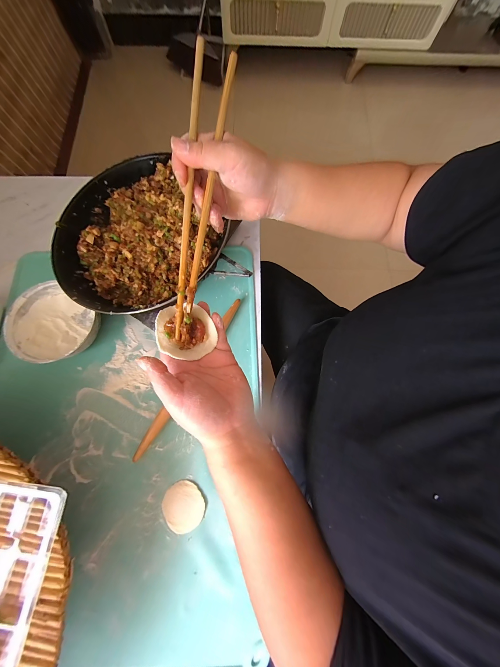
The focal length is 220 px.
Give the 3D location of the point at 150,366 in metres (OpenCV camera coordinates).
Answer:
(-0.087, 0.029, 0.193)

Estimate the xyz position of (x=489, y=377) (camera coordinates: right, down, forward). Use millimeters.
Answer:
(155, 29, 143)

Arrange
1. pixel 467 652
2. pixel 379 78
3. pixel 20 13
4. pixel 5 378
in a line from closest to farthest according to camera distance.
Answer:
1. pixel 467 652
2. pixel 5 378
3. pixel 20 13
4. pixel 379 78

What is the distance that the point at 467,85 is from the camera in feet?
4.906

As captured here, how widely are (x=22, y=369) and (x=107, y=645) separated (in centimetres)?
45.7

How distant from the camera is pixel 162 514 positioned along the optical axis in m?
0.363

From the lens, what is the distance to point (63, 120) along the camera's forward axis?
1.268 meters

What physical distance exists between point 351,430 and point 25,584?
393mm

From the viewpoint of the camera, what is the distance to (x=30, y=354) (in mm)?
375

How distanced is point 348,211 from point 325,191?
1.79 inches

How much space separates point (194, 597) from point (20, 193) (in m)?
0.865

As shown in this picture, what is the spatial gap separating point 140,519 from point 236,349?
1.047ft

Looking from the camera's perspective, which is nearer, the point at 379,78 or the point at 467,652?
the point at 467,652

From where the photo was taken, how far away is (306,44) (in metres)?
1.285

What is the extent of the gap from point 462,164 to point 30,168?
64.68 inches

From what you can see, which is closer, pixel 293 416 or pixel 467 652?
pixel 467 652

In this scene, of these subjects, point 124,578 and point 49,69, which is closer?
point 124,578

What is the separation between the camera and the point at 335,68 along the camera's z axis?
1.381m

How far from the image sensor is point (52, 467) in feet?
1.219

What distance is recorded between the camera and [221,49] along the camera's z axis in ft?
4.326

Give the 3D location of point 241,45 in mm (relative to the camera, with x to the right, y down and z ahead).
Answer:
(-49, -1695, 1299)

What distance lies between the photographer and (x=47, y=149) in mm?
1161

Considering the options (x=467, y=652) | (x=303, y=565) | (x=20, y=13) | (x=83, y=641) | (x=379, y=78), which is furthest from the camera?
(x=379, y=78)
